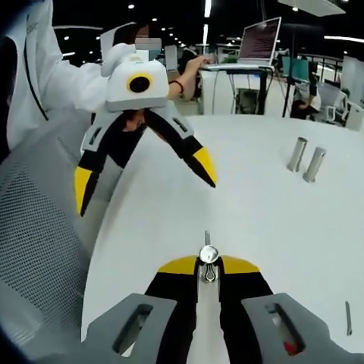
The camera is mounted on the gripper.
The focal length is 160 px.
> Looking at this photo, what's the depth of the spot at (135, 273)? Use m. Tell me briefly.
From where the picture was taken, the spot at (135, 273) is about 0.154 m away.
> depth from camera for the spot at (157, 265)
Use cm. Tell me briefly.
Seen from the camera, the spot at (157, 265) lies at a depth of 16.1 cm.
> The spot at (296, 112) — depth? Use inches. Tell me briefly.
Seen from the camera, the spot at (296, 112) lies at a depth of 63.9 in.
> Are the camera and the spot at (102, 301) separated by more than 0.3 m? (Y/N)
N
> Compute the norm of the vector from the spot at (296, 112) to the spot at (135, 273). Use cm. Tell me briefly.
A string stretched from the spot at (296, 112) to the spot at (135, 273) would measure 241.2 cm.
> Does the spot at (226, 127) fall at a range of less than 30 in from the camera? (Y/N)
Y
